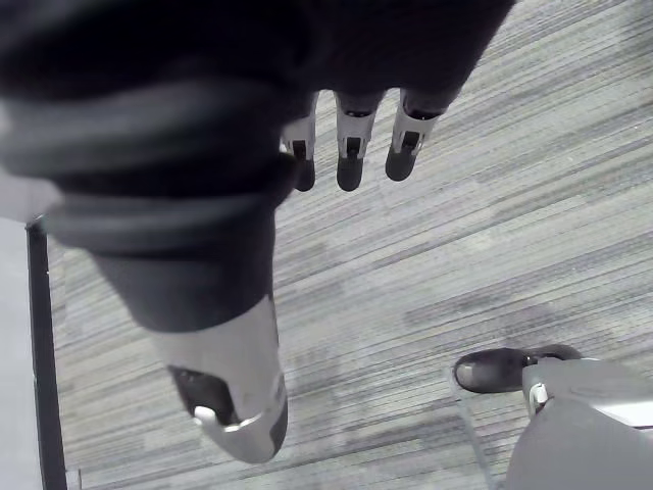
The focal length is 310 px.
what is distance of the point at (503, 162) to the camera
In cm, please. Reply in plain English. From where the picture was taken, the point at (503, 162) is about 55.7 centimeters away.
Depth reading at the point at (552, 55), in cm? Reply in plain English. From the lens, the point at (552, 55) is about 55.6 centimeters away.
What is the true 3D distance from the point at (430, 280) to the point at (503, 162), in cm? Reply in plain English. The point at (503, 162) lies at a distance from the point at (430, 280) of about 25.0 centimeters.
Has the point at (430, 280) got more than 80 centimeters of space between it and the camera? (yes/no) no
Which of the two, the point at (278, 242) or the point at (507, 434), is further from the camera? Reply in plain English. Depth comparison of the point at (278, 242) and the point at (507, 434): the farther is the point at (278, 242).
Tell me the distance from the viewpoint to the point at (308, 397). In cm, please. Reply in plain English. The camera is separated from the point at (308, 397) by 63.0 centimeters.
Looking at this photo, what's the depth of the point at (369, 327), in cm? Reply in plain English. From where the picture was taken, the point at (369, 327) is about 60.5 centimeters away.
